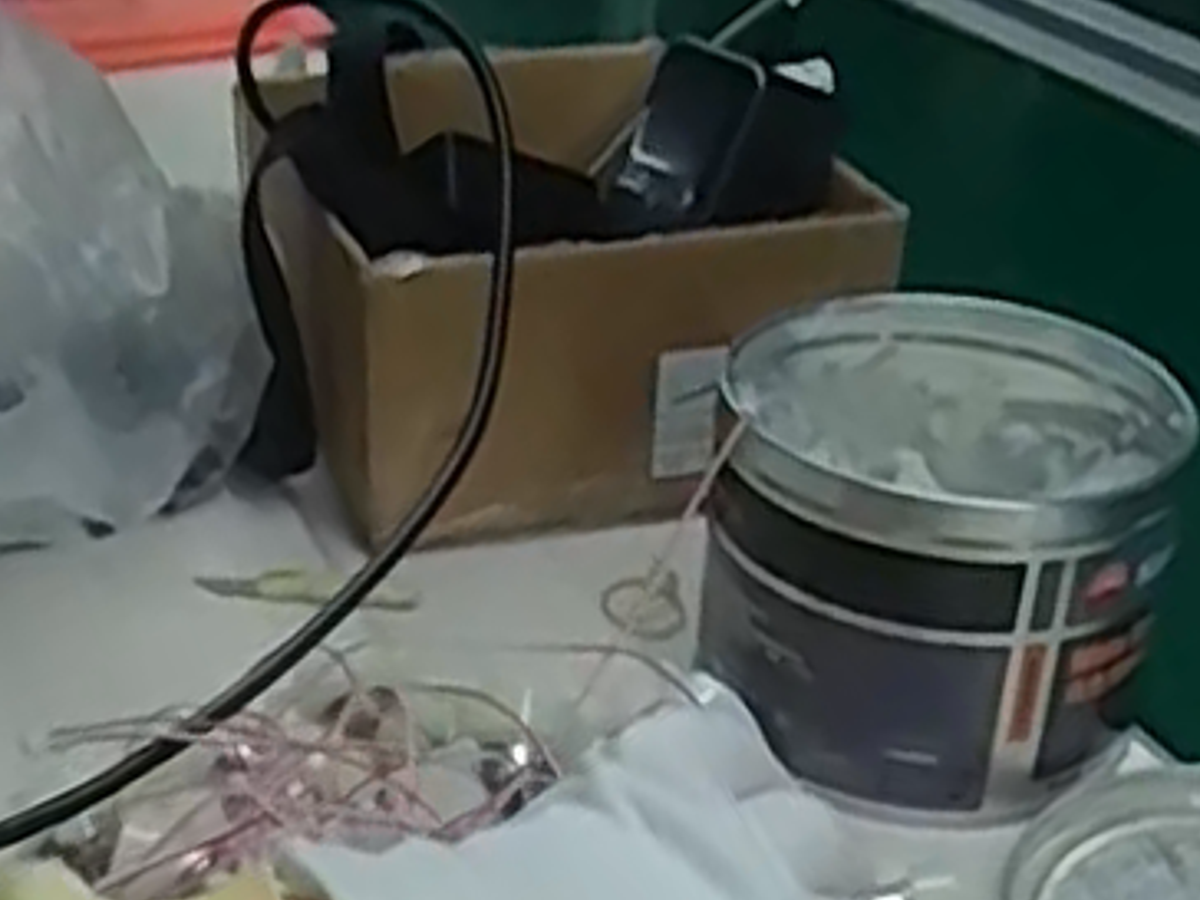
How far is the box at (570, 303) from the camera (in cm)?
69.4
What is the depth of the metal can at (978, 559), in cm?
54.9
